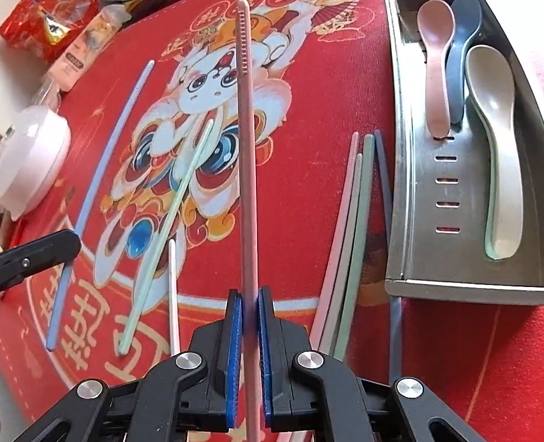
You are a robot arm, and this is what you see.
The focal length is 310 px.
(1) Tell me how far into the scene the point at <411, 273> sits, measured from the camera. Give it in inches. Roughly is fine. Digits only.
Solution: 6
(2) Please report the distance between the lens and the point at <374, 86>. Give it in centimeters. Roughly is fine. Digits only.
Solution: 23
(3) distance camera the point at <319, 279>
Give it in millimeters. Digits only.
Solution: 185
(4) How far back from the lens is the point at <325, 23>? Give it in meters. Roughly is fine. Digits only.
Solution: 0.29
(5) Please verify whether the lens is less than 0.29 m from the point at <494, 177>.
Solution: Yes.
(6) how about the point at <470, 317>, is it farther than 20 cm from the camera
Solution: No.
